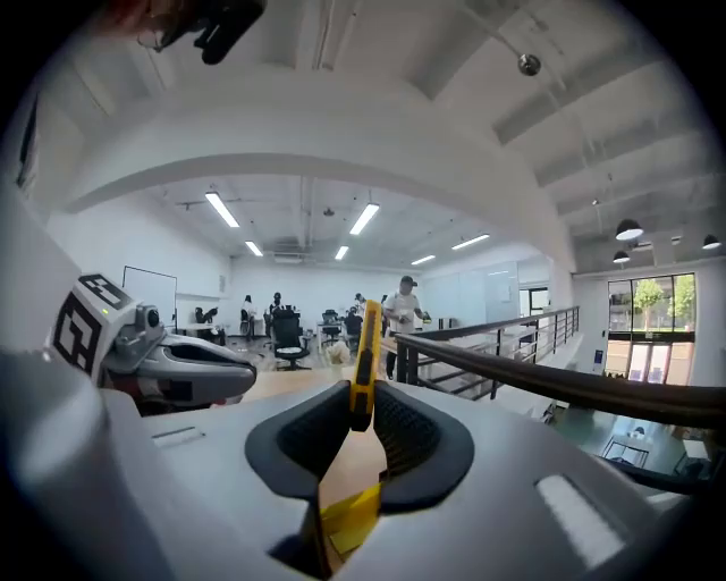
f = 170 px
the surface at (450, 170) range from camera (cm): 132
camera-to-surface at (435, 316) distance (cm): 583
distance to the surface at (228, 169) minus distance to the surface at (214, 354) (cm): 73
